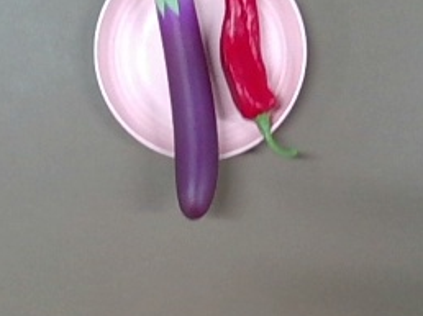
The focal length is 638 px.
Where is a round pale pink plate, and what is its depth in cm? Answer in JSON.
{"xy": [130, 58], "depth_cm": 61.3}
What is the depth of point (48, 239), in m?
0.65
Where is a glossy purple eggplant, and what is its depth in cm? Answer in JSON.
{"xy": [186, 84], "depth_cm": 56.7}
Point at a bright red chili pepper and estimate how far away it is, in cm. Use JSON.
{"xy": [246, 51], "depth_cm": 57.9}
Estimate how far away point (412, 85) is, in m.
0.62
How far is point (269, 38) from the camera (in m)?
0.61
